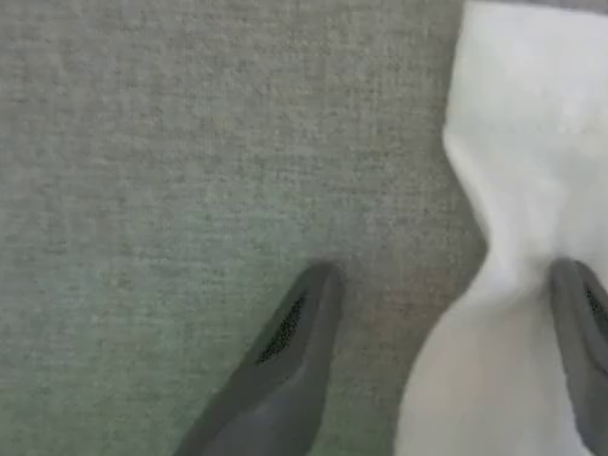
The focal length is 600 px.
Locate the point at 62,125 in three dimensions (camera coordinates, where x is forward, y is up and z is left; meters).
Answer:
(0.126, 0.020, 0.046)

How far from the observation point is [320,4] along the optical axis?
116mm

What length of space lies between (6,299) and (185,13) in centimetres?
6.6

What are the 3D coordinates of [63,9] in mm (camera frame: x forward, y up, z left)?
(124, 42, 45)

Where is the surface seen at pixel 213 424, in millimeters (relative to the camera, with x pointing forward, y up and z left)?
(83, -26, 12)

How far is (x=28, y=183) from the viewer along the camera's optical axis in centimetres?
12.6

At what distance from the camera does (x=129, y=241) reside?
12.2cm

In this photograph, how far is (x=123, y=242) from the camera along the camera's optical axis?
122 millimetres

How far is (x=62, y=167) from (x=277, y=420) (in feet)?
0.23

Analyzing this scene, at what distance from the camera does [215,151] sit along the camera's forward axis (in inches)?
4.72

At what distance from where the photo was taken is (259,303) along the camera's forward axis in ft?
0.39

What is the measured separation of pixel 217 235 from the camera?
0.388ft

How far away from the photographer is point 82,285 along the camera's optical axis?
12.3 centimetres

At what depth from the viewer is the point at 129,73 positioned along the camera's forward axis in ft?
0.41
